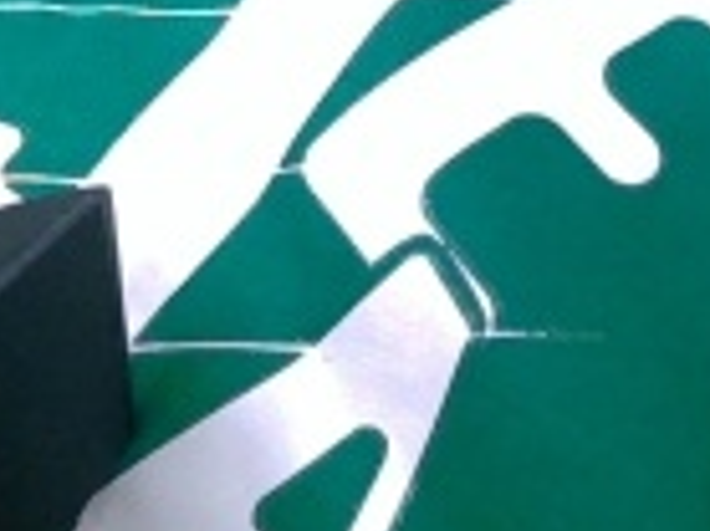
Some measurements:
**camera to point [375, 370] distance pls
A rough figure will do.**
9 centimeters

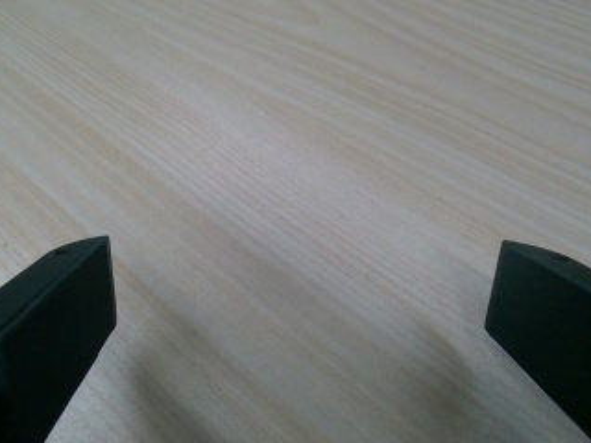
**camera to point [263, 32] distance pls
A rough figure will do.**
17 centimeters

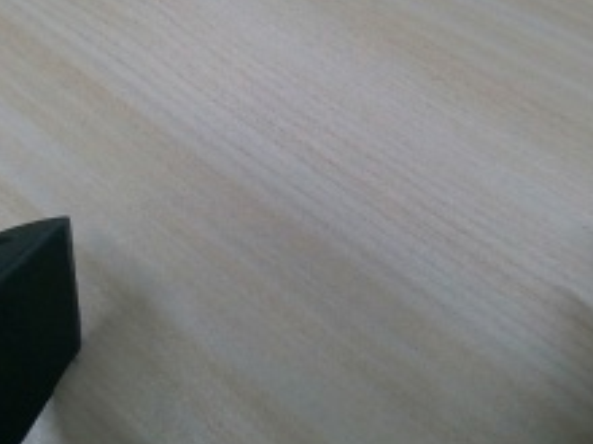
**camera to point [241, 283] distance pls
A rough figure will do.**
10 centimeters

